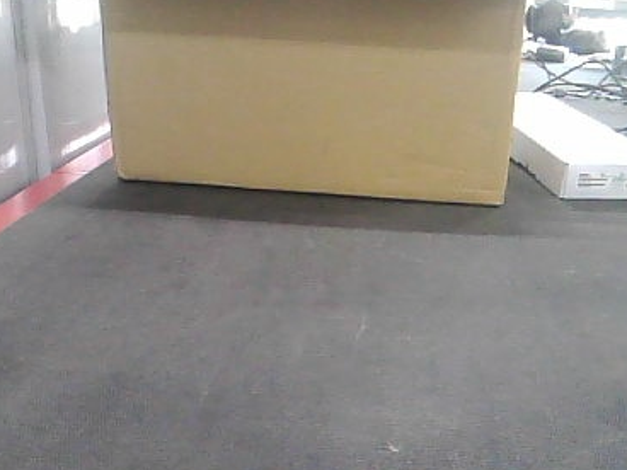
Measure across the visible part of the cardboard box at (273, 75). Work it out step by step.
Physical span ≈ 44.7 cm
Edges: (106, 64), (514, 91)
Span in the image = √((514 - 106)² + (91 - 64)²) = 409 px
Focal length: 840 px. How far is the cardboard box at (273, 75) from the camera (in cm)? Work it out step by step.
Depth = focal length × physical span / span in the image = 840 × 44.7 / 409 = 91.8 cm
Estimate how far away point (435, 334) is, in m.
0.625
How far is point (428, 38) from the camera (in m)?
0.904
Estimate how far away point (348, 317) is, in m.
0.645
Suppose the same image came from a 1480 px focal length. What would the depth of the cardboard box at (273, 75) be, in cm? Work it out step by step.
Depth = focal length × physical span / span in the image = 1480 × 44.7 / 409 = 161.8 cm
